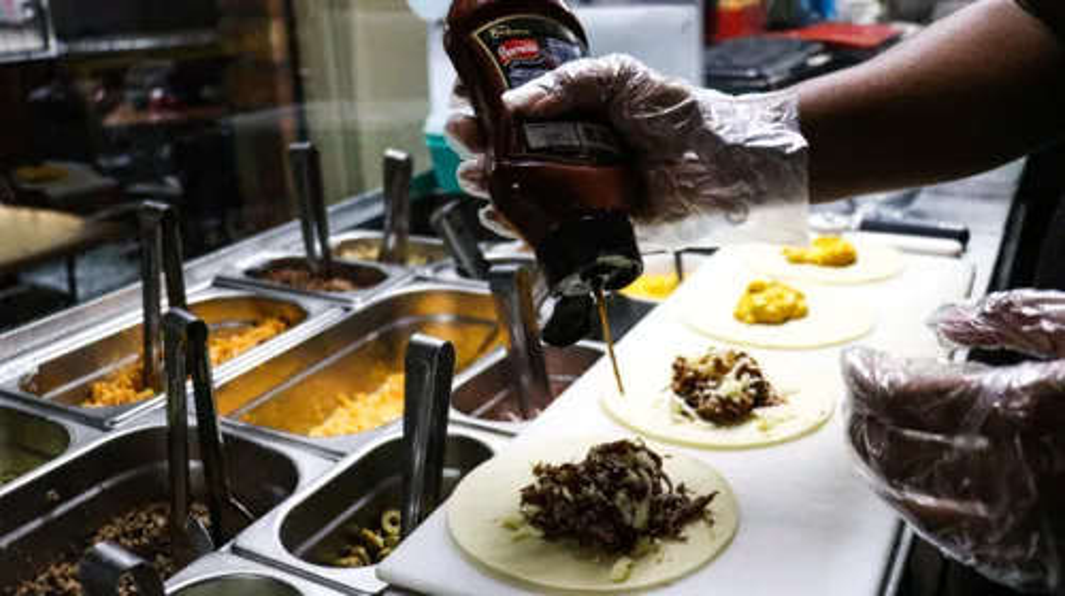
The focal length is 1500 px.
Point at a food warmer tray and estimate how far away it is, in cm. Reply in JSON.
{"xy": [354, 362], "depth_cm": 110.1}
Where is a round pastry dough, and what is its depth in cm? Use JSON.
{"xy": [706, 435], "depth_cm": 85.9}
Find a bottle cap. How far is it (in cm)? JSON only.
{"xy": [591, 254], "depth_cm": 71.2}
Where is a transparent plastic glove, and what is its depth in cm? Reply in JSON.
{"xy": [674, 150], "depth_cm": 82.4}
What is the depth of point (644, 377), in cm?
93.1
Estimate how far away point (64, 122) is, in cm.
102.8
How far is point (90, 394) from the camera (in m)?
1.012
